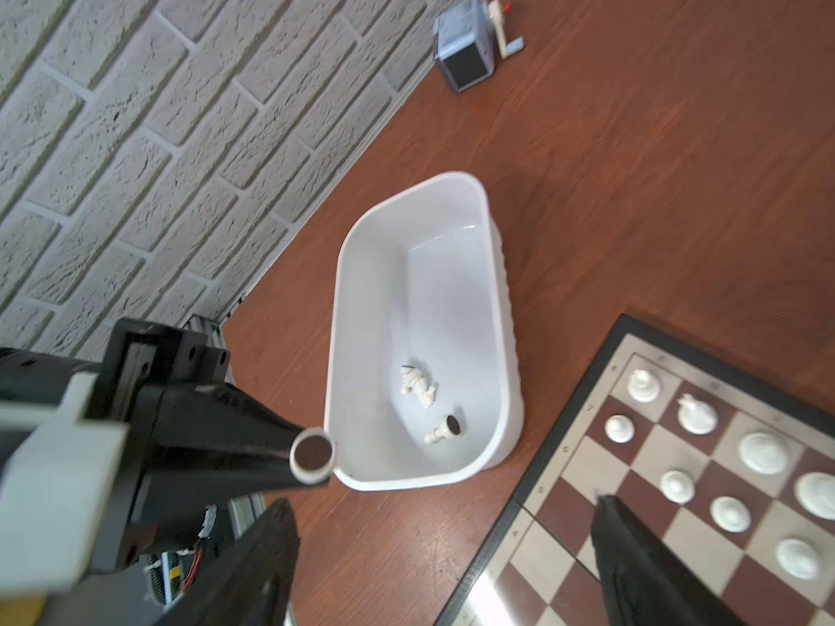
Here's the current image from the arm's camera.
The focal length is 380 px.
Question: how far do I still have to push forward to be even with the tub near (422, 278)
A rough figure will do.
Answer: Approximately 31 cm

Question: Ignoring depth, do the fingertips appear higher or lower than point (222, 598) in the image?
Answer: Higher

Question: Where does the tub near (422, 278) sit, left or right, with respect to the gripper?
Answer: Left

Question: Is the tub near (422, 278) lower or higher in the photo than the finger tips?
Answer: Higher

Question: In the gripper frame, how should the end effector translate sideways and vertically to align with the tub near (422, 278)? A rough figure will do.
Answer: 2 cm left, 7 cm down

